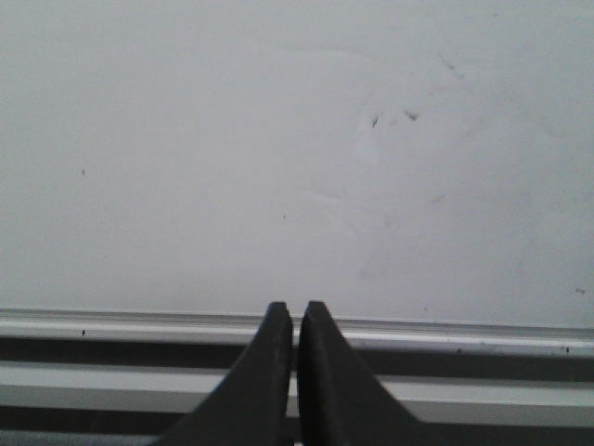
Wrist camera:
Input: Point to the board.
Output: [277, 149]
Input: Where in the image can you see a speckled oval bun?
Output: No speckled oval bun visible.
